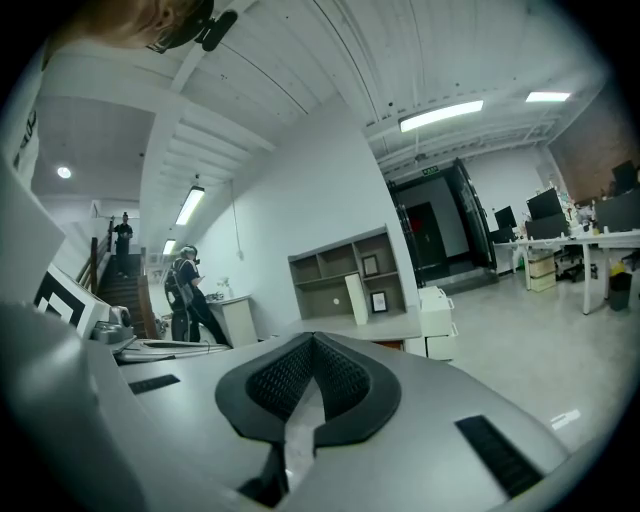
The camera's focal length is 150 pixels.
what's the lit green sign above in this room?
it's above the dark open doorway.
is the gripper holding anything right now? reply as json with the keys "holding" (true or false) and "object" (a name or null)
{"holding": false, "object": null}
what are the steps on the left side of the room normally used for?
walking up or down between levels
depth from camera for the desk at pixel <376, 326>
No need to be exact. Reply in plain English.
In camera coordinates, the desk at pixel <376, 326> has a depth of 3 ft.
